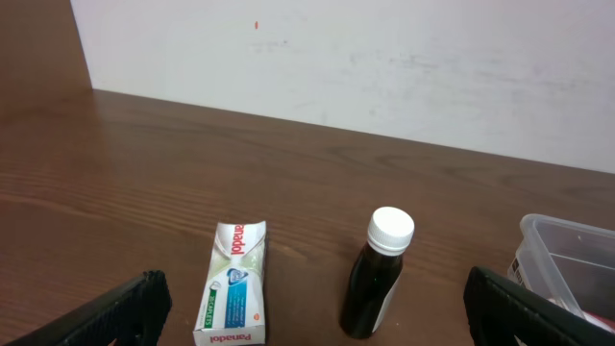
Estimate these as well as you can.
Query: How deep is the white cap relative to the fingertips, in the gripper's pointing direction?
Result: Something like 106 mm.
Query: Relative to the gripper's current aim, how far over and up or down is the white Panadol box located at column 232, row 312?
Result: 58 mm left and 123 mm down should do it.
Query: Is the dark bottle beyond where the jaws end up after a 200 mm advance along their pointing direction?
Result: No.
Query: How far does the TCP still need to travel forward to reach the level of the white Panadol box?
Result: Estimated 92 mm.
